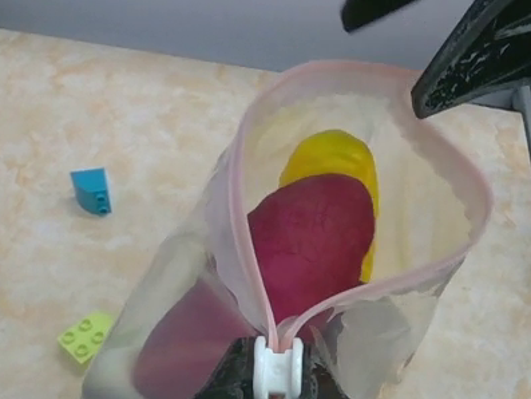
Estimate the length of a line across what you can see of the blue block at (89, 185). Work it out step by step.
True size: about 3.9 cm
Edges: (87, 170), (94, 212)
Size in pixels = sqrt((94 - 87)^2 + (212 - 170)^2) = 43 px
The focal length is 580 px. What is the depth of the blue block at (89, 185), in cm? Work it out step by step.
Depth = focal length * true size / size in pixels = 580 * 3.9 / 43 = 52.6 cm
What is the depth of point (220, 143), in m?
0.627
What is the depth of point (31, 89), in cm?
65.0
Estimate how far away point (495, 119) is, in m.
0.694
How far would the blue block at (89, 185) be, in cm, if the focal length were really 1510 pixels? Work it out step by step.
Depth = focal length * true size / size in pixels = 1510 * 3.9 / 43 = 137.0 cm
